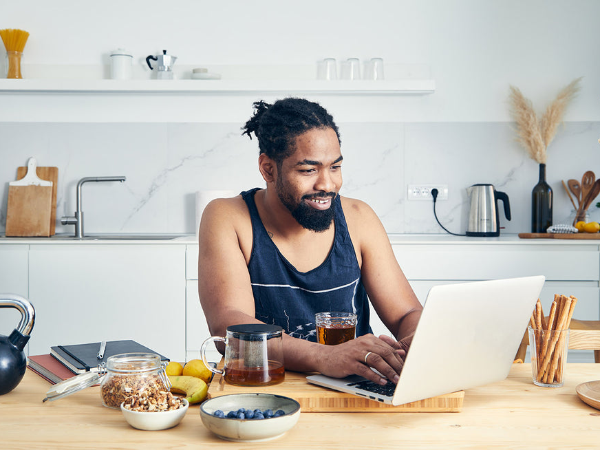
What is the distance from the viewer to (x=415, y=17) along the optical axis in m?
3.47

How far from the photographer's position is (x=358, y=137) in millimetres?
3508

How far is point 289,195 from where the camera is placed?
5.40 ft

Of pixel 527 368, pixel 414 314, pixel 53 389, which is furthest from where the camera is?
pixel 414 314

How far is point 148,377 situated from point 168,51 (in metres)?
2.88

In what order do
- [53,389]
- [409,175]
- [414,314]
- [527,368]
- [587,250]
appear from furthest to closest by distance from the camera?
[409,175] → [587,250] → [414,314] → [527,368] → [53,389]

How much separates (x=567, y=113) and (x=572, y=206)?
0.54m

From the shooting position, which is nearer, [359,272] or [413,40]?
[359,272]

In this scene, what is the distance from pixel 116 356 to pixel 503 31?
3.17m

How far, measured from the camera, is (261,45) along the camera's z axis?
138 inches

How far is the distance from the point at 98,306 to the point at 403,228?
1.75 metres

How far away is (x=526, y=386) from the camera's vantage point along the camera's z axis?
1.17 meters

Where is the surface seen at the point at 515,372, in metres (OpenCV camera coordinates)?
(0.47, 0.32, 1.28)

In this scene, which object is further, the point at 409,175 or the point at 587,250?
the point at 409,175

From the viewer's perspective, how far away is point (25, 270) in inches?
121

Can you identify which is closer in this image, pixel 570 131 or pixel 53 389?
pixel 53 389

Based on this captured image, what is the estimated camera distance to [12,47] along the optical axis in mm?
3412

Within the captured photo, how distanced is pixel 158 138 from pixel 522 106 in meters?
2.12

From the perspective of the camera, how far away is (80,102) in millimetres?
3532

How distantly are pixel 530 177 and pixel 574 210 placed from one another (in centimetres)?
32

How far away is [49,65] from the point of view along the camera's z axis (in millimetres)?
3526

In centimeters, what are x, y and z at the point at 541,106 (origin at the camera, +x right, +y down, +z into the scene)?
(141, -69, 346)

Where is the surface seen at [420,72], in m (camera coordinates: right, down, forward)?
(0.70, -0.89, 3.47)
